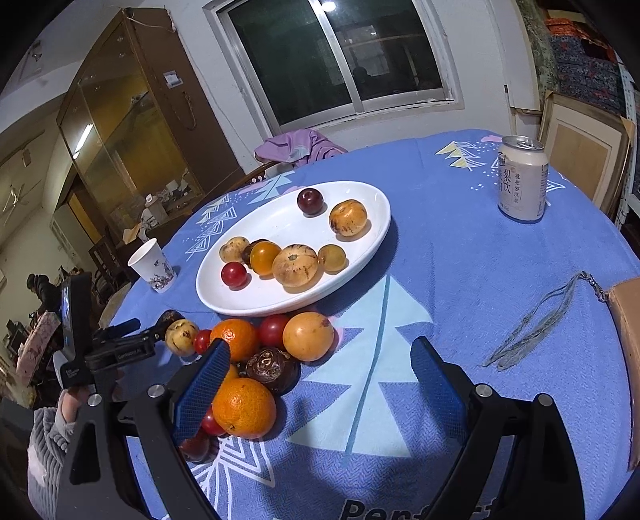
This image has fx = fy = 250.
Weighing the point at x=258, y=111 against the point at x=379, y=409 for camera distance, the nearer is the point at x=379, y=409.
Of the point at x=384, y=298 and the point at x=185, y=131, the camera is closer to the point at x=384, y=298.
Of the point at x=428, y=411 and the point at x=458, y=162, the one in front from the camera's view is the point at x=428, y=411.
